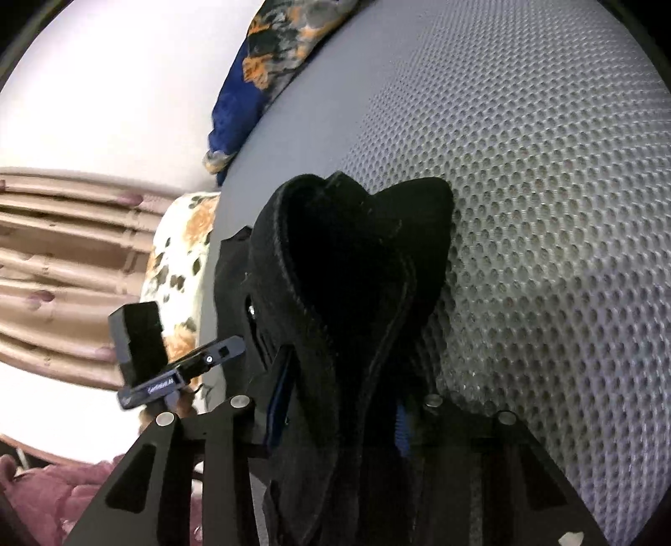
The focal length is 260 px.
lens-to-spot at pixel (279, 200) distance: 8.2cm
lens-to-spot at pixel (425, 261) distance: 10.2cm
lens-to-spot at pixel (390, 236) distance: 10.0cm
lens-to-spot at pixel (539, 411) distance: 6.0cm
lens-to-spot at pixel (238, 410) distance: 7.3cm
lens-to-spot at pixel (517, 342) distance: 7.3cm
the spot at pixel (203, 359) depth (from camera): 20.3cm
